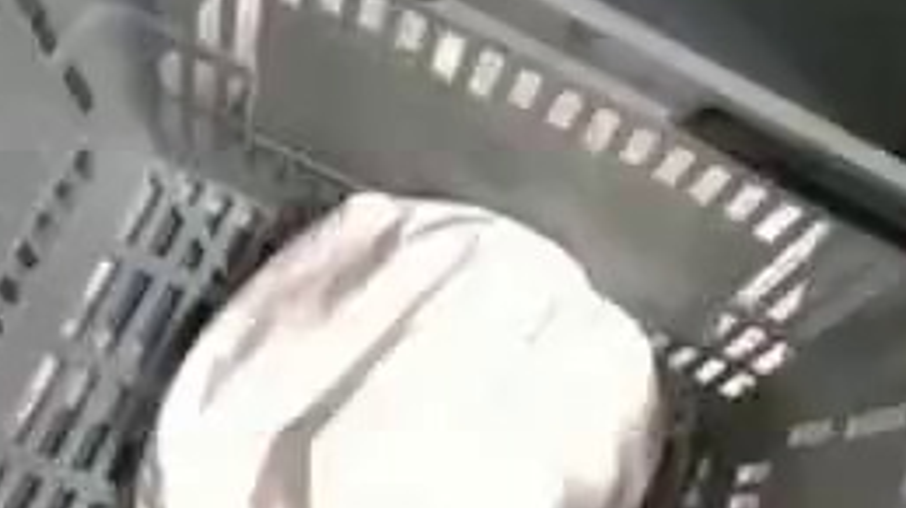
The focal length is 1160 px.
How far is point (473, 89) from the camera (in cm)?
49.4
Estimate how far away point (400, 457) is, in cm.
52.9
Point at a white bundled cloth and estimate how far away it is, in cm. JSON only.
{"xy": [411, 436], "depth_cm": 53.2}
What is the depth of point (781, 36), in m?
0.752
